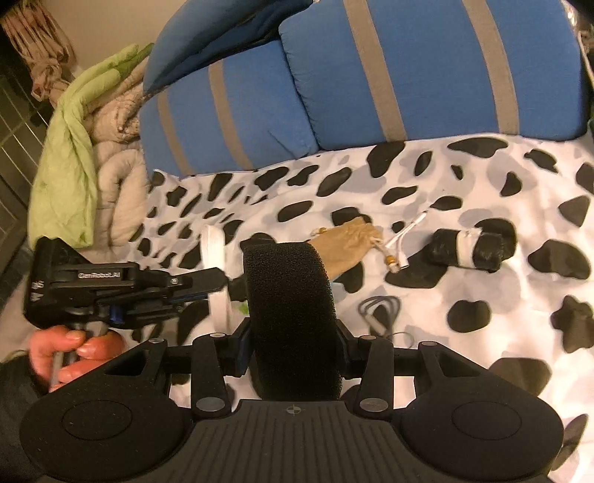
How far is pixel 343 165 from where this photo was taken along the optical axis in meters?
0.513

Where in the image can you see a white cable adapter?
[402, 261]

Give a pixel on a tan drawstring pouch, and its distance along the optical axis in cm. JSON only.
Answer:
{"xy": [353, 238], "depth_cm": 36.7}

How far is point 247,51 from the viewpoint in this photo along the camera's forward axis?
1.661ft

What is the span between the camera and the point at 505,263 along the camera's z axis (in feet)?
0.792

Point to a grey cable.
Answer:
[379, 308]

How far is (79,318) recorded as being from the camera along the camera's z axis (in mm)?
171

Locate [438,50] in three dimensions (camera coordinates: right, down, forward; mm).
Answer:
(233, -333, 308)

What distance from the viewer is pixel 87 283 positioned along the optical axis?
0.469 feet

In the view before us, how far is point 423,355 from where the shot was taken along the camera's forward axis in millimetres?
80

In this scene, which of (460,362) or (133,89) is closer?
(460,362)

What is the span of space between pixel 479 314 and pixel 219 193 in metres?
0.661

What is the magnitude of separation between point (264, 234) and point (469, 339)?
36.4cm

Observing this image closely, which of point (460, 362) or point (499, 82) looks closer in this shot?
point (460, 362)

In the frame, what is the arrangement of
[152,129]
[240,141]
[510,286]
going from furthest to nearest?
[152,129] → [240,141] → [510,286]

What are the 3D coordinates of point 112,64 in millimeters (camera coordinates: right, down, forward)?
(-654, -701, 656)

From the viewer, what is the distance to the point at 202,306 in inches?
17.10

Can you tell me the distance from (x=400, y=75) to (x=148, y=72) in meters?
0.757

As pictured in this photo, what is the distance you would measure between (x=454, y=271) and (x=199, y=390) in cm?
29.5

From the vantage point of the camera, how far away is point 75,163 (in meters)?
0.590
